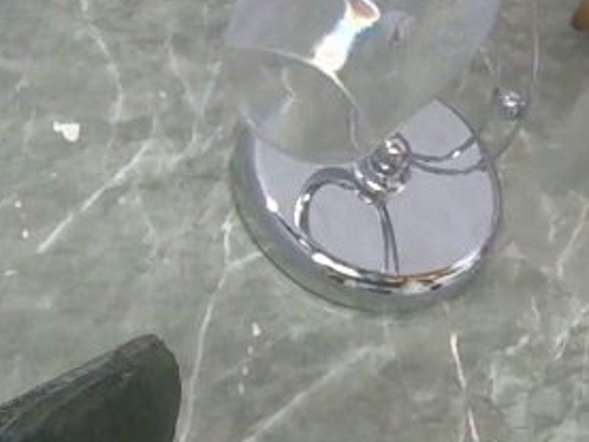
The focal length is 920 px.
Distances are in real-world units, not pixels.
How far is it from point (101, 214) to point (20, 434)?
0.356 meters

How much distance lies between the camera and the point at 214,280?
0.452m

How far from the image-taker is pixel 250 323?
0.444 m

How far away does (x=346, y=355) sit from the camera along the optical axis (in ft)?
1.466

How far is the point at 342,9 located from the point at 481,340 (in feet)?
0.847

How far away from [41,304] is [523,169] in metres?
0.278

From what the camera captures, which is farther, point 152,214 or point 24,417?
point 152,214

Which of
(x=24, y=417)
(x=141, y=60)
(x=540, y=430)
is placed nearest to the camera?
(x=24, y=417)

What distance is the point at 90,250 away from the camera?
0.445 m

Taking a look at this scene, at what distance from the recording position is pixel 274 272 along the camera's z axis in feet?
1.516

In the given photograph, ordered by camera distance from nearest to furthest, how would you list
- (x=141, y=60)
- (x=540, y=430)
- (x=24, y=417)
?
(x=24, y=417)
(x=540, y=430)
(x=141, y=60)

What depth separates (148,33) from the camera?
0.523m

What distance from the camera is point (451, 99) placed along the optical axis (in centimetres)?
55.5

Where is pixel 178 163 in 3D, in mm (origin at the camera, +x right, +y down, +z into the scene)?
(-55, -29, 483)

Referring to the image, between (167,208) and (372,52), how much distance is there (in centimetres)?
22.5

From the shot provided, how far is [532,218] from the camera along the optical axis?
52.1cm

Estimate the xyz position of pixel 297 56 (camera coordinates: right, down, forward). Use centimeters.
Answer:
(0.2, -4.6, 26.7)

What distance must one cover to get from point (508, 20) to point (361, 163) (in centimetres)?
20.0

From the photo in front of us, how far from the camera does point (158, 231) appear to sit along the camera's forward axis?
0.459 m

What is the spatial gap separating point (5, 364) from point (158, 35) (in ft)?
0.665

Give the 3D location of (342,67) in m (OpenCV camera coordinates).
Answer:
(0.015, -0.044, 0.266)

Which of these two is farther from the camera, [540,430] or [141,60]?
[141,60]

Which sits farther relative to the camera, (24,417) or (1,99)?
(1,99)
